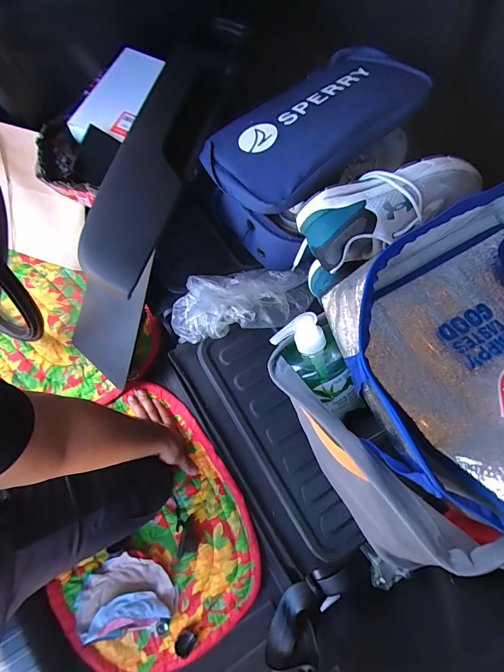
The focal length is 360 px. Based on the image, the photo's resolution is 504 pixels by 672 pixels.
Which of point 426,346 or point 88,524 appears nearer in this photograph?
point 426,346

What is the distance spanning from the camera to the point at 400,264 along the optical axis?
472 millimetres

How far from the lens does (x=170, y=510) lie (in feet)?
2.279

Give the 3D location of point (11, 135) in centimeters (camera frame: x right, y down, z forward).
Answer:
(-50.1, -41.9, 74.3)

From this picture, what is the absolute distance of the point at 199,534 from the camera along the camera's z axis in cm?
67.5

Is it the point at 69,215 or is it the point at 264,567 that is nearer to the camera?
the point at 264,567

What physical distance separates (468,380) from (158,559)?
0.611m

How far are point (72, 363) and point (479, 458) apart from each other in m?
0.753

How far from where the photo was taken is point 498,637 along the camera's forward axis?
36.0cm

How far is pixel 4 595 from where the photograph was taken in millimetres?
456

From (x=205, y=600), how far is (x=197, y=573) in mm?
48

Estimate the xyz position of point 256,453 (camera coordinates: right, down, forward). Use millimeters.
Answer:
(7, 184, 556)

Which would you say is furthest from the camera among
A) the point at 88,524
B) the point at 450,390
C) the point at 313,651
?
the point at 313,651

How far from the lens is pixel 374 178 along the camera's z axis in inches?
20.76

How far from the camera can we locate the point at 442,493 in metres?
0.293

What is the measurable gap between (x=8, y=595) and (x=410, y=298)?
0.641 metres

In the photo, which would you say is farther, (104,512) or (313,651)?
(313,651)

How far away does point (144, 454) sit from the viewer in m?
0.585

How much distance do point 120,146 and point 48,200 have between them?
25.6 centimetres

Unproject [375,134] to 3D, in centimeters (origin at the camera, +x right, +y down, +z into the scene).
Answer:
(19.5, -31.9, 56.4)

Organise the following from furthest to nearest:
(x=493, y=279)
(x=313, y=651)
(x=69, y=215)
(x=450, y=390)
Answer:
(x=69, y=215) → (x=313, y=651) → (x=493, y=279) → (x=450, y=390)

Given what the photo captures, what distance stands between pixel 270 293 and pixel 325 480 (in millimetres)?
314

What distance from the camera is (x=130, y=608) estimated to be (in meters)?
0.613
